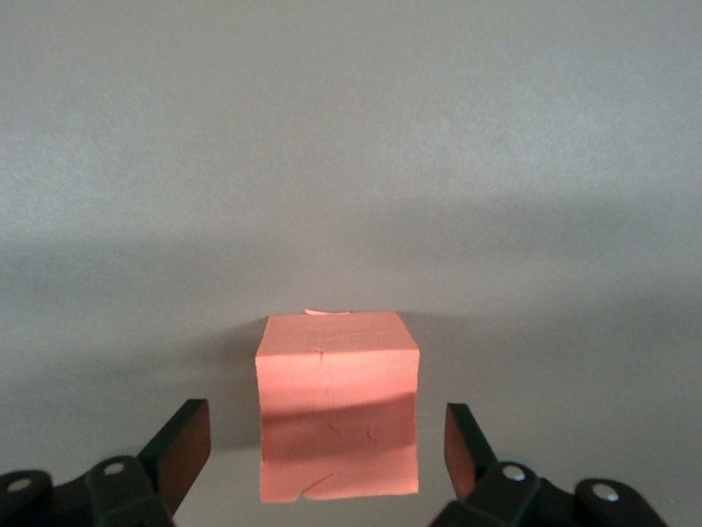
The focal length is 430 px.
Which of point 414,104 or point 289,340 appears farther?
point 414,104

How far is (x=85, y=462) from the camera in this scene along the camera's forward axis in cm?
20.9

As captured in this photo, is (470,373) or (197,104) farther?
(470,373)

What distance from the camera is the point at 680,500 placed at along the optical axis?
9.58 inches

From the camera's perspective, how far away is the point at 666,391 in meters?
0.233

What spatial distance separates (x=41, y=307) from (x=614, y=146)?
28.9 cm

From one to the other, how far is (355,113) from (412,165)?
36 millimetres

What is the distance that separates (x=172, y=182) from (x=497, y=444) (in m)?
0.212

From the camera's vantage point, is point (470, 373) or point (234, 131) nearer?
point (234, 131)

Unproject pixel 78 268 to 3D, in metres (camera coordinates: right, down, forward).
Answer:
(-0.129, 0.000, 0.196)

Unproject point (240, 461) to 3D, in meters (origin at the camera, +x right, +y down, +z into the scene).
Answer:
(-0.058, 0.099, 0.216)

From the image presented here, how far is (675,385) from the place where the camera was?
23.3 cm

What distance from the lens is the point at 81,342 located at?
20.1 centimetres

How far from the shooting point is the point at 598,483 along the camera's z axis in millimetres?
101

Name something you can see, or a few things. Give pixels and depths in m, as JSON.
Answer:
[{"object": "orange block", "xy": [338, 404], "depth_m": 0.157}]

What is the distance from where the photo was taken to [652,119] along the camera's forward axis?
0.694ft

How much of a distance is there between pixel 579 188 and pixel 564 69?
2.27 inches

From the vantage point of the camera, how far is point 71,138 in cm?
18.8
